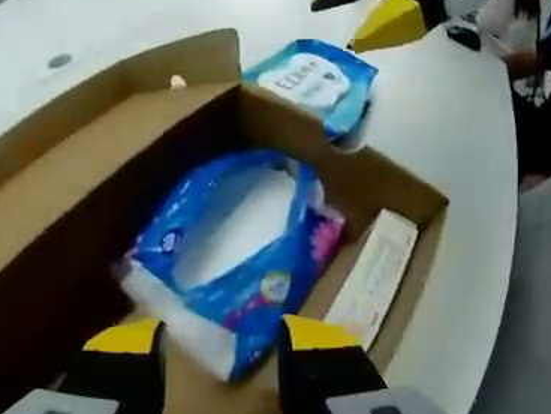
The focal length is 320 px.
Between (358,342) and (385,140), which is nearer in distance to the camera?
(358,342)

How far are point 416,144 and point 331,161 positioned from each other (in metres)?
0.184

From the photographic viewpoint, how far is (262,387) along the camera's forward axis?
0.172 meters

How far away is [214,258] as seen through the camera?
0.574 feet

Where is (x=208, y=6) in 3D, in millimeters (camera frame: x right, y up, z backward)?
(-104, 344, -459)

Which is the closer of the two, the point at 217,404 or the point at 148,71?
the point at 217,404

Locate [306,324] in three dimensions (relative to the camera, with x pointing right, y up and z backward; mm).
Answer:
(12, -41, -107)

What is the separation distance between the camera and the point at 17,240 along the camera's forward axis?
0.116 m

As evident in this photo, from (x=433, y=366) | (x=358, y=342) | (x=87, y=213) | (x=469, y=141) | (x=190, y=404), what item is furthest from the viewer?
(x=469, y=141)

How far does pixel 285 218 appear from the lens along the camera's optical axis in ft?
0.640

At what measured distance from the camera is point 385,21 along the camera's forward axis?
146 mm

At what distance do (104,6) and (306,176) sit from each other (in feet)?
1.779

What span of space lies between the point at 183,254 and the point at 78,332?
0.314 feet

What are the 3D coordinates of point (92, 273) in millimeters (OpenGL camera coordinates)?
(-105, -41, -160)

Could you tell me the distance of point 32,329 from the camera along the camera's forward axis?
0.132 meters

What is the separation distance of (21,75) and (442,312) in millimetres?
559

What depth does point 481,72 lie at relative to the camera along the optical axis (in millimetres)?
492

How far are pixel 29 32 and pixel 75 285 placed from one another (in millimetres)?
539

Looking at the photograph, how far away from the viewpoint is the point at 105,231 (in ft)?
0.509

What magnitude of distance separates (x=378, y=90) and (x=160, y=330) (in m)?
0.374

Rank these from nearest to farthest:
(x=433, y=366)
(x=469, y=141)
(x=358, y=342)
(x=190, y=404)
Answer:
(x=358, y=342), (x=190, y=404), (x=433, y=366), (x=469, y=141)

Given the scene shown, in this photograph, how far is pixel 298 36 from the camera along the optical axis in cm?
42.4

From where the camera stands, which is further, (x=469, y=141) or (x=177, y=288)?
(x=469, y=141)
